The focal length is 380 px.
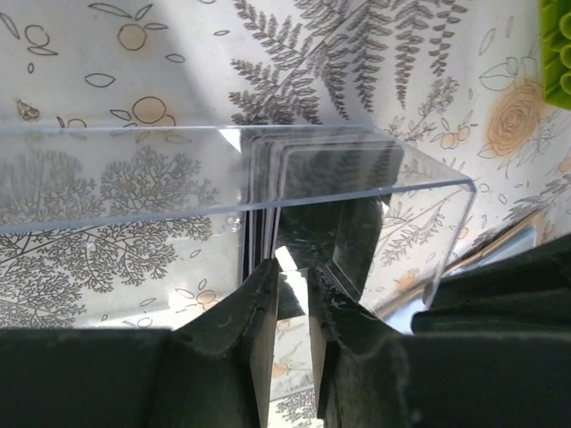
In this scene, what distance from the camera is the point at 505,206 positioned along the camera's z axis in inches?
9.96

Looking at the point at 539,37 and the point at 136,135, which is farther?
the point at 539,37

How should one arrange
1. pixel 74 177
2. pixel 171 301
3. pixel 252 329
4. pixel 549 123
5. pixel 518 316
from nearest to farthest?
pixel 252 329 < pixel 518 316 < pixel 74 177 < pixel 171 301 < pixel 549 123

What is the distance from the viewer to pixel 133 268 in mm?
168

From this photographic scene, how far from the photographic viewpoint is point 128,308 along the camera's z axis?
178mm

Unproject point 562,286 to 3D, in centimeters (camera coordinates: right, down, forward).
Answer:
(9.2, 2.4, 12.3)

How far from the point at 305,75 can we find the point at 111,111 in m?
0.073

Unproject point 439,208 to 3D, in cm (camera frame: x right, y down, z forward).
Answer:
(9.3, -0.3, 22.7)

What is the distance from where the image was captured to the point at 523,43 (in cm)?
18.7

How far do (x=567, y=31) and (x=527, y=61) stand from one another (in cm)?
2.1

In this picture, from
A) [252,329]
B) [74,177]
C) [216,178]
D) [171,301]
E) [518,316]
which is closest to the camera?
[252,329]

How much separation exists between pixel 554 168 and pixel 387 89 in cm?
16.1

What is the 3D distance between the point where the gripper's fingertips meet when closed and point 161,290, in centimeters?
6.9

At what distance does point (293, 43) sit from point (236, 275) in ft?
0.360

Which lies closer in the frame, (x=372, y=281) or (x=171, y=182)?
(x=171, y=182)

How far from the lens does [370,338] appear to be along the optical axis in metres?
0.073

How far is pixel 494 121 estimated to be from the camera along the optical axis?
208 mm

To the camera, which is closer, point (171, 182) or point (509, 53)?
point (171, 182)

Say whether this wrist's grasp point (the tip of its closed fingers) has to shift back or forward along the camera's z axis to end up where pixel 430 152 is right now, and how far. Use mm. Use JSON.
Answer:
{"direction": "forward", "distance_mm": 52}

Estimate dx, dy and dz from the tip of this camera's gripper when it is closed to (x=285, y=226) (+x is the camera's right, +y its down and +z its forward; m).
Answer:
(-0.002, -0.015, 0.028)

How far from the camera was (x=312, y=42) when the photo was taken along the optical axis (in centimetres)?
14.8

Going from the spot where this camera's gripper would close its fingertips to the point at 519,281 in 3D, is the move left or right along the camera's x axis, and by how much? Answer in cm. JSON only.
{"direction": "right", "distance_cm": 8.0}

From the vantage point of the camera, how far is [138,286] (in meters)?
0.174

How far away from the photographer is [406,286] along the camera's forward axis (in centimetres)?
25.7

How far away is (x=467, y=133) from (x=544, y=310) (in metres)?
0.122

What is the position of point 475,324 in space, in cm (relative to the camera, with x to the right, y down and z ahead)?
(6.3, 3.7, 12.5)

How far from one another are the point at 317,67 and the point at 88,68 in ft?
0.269
